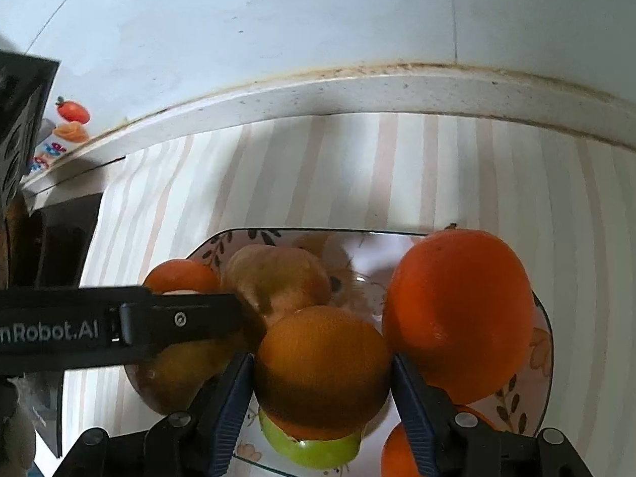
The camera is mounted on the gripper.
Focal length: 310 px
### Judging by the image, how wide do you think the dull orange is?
4.6 cm

